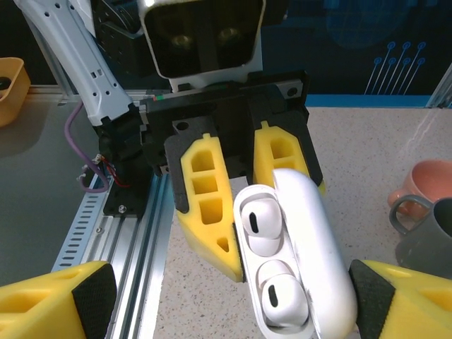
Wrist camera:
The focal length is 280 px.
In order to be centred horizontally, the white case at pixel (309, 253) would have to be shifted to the left.
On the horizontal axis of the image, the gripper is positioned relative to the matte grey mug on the left.
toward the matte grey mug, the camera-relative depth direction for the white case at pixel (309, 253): farther
